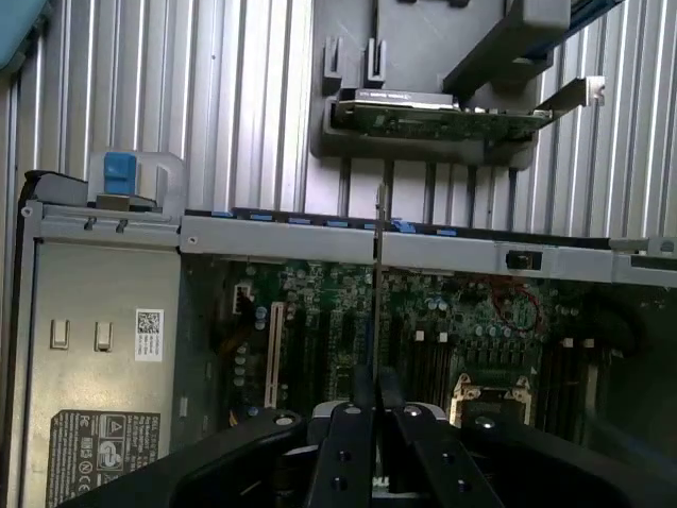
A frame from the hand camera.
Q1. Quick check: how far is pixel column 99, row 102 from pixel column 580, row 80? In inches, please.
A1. 14.5 in

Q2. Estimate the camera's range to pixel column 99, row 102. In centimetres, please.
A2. 35.0 cm

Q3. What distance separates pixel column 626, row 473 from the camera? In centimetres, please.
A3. 7.9 cm

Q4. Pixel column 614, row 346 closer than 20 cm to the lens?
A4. no

